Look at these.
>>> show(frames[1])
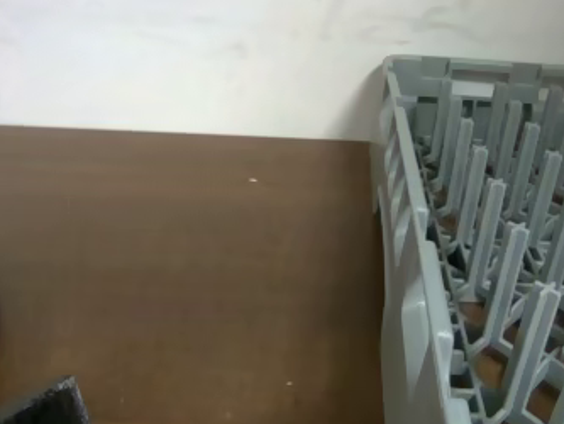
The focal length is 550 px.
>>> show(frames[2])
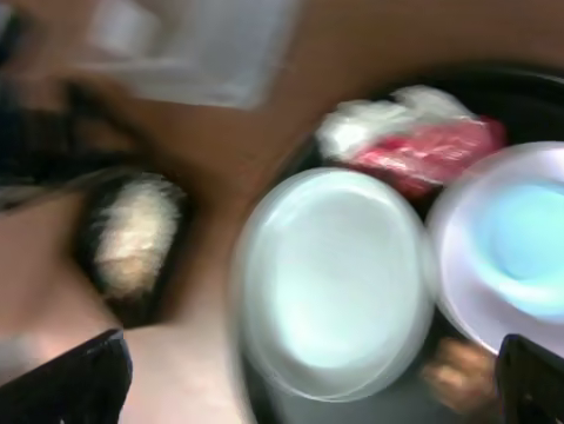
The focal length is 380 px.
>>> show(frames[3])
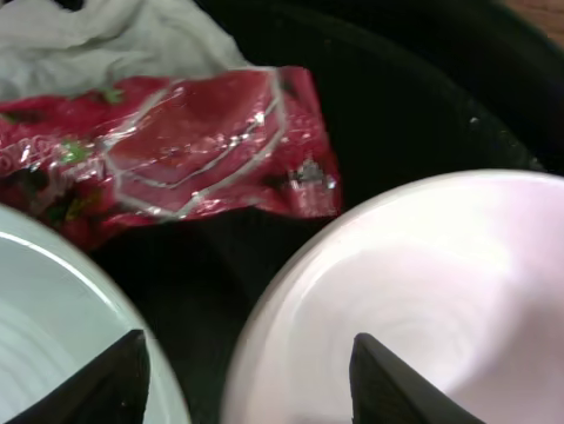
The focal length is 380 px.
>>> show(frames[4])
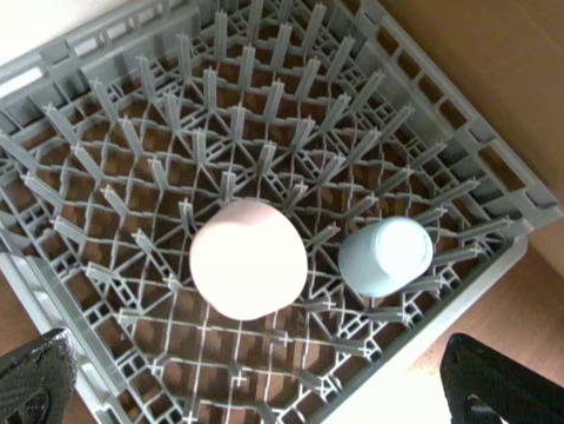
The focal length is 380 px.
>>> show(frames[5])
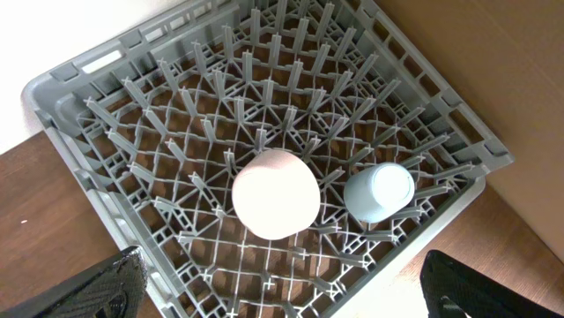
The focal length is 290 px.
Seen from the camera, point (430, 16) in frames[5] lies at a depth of 15.9 inches.
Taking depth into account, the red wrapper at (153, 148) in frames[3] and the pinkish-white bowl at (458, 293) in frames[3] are 4.4 inches apart.
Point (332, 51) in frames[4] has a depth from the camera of 20.5 inches.
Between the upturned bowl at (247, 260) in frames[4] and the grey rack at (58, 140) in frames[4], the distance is 11.2 inches.
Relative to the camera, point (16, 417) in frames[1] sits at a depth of 3.2 inches.
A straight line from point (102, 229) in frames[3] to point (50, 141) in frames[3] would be 1.3 inches long.
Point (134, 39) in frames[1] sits 23.0 inches from the camera.
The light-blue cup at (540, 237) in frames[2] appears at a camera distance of 8.9 inches.
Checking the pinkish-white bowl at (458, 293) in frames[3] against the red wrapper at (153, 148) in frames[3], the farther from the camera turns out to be the pinkish-white bowl.
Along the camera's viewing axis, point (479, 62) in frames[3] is 5.1 inches out.
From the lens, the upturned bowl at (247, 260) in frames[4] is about 14.1 inches away.
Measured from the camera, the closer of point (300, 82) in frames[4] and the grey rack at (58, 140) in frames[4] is the grey rack at (58, 140) in frames[4].
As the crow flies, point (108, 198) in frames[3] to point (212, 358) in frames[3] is 2.6 inches.
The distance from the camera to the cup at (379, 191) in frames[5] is 13.5 inches.
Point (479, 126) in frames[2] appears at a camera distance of 10.0 inches.
